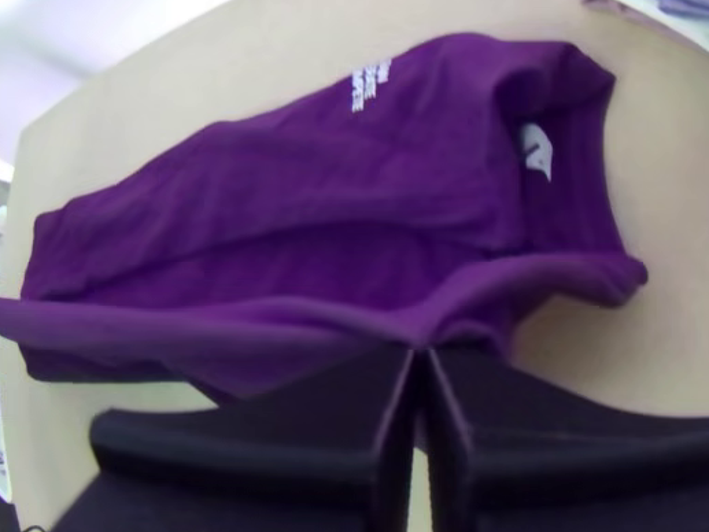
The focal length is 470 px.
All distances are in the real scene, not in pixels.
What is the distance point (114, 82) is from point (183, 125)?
0.641 ft

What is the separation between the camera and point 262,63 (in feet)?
1.234

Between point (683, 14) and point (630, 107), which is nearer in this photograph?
point (683, 14)

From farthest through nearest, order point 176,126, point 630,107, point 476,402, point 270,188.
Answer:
point 176,126 → point 270,188 → point 630,107 → point 476,402

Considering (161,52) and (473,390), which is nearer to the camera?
(473,390)

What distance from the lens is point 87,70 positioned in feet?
2.103

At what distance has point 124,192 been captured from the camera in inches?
15.84

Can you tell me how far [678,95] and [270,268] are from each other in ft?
0.939

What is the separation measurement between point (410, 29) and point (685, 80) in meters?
0.193

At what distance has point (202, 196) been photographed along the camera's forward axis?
0.336 m

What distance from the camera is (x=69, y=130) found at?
1.839ft

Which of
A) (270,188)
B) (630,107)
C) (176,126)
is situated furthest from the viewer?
(176,126)

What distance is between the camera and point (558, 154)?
9.46 inches

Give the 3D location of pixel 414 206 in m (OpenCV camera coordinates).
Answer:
(0.033, -0.033, 0.256)

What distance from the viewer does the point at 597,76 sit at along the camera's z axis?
232mm

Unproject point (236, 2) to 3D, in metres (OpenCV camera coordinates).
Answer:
(-0.128, -0.260, 0.412)

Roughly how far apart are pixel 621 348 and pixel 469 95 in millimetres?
160

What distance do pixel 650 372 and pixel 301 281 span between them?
221mm

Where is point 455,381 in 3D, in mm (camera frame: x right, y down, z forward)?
(15, 18, 69)

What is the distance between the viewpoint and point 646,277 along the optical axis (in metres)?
0.214

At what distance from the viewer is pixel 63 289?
465mm

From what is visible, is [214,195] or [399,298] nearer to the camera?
[399,298]

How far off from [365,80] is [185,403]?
0.924ft
